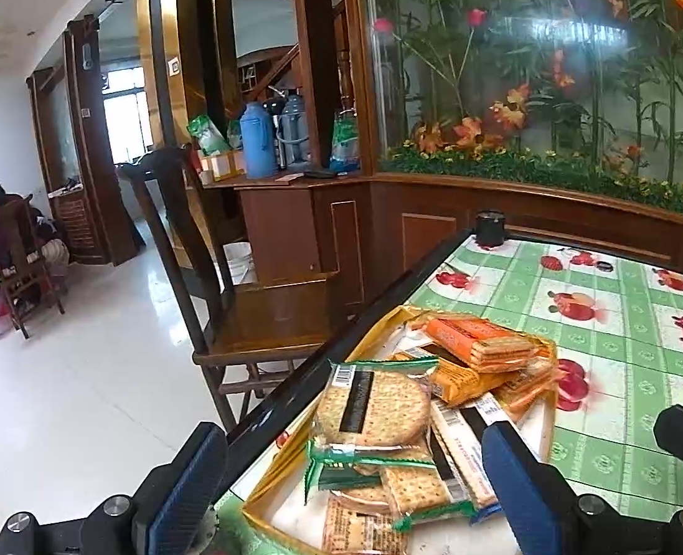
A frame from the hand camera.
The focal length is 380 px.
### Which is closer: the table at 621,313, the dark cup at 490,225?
table

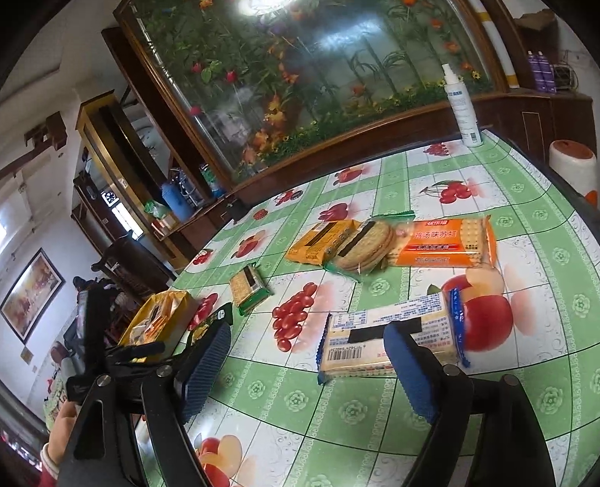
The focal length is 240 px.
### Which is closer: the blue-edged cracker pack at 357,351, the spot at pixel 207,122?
blue-edged cracker pack at 357,351

